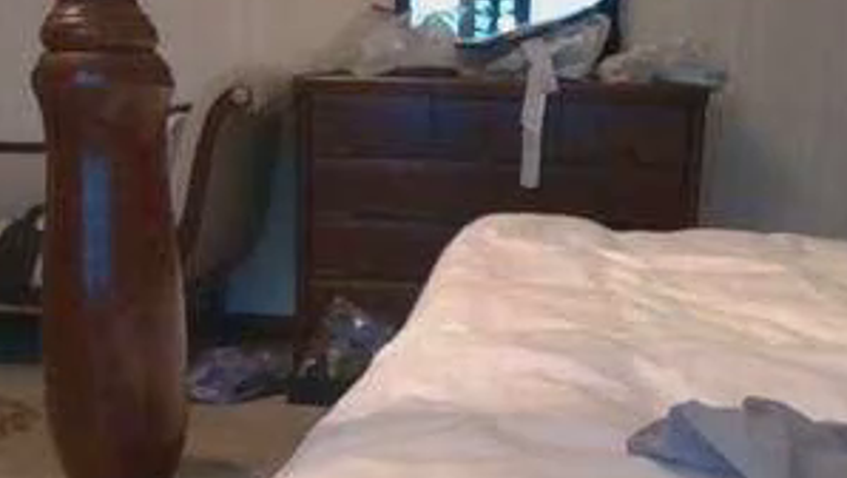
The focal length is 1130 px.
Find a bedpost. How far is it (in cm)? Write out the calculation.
Location: (112, 331)
Edges: (50, 173), (166, 168)
Size in the image = sqrt((166 - 50)**2 + (173 - 168)**2) = 116 px
Actual size ~ 7.4 cm
Distance from the camera = focal length * actual size / size in the image = 1130 * 7.4 / 116 = 72.1 cm
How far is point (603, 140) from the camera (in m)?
3.133
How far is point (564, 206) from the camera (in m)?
3.189
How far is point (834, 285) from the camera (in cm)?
129.1
